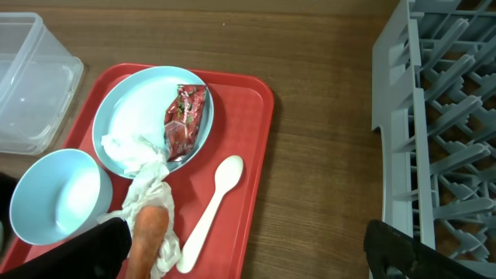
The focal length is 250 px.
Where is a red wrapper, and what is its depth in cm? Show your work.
Location: (184, 111)
Edge pixels: (173, 160), (190, 85)
Size in pixels = sqrt((190 - 173)**2 + (160 - 85)**2) = 77 px
True size ~ 11.4 cm
Depth = focal length * true size / size in pixels = 250 * 11.4 / 77 = 37.0 cm
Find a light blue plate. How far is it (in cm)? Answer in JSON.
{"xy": [135, 105], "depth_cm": 40.0}
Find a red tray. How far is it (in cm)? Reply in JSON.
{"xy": [242, 94], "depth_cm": 38.5}
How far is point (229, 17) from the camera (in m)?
0.457
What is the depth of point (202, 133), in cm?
35.8
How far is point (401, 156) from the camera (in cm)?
26.4
